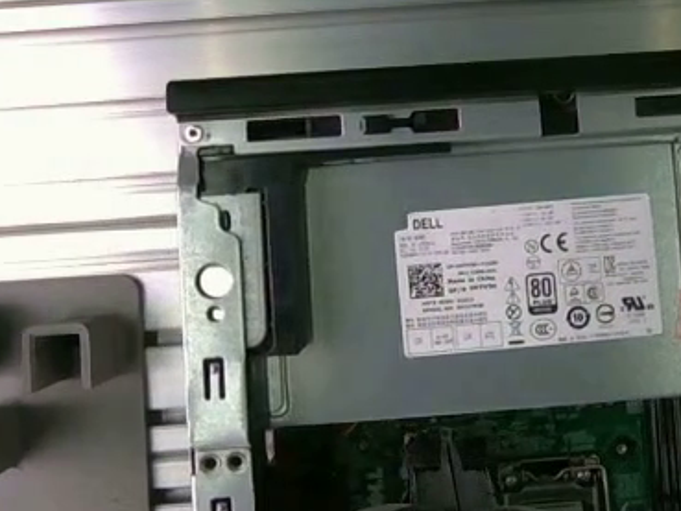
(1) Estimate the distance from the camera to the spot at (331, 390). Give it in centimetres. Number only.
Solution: 21.9
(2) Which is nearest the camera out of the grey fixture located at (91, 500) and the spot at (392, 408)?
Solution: spot at (392, 408)
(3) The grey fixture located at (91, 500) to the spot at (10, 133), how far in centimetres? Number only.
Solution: 19.0
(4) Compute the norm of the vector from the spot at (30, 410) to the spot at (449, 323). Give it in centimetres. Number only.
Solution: 25.6
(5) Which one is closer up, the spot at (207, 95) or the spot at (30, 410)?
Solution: spot at (207, 95)
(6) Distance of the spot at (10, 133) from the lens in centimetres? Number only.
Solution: 38.6
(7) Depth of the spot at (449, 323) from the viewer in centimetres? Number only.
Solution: 21.6
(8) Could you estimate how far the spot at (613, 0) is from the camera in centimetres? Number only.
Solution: 36.1
